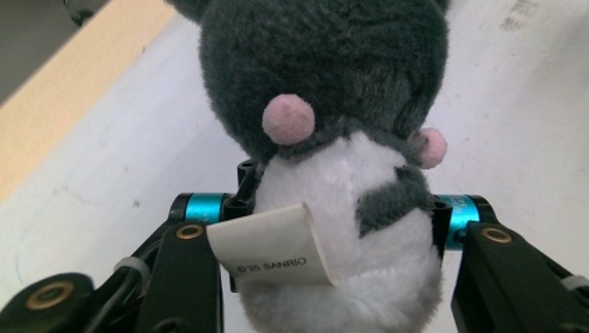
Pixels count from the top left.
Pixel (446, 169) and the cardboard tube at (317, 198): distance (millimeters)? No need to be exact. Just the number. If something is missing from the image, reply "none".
none
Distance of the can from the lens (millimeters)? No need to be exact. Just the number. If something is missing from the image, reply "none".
none
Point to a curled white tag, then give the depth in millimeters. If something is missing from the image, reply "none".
(278, 246), 59 millimetres
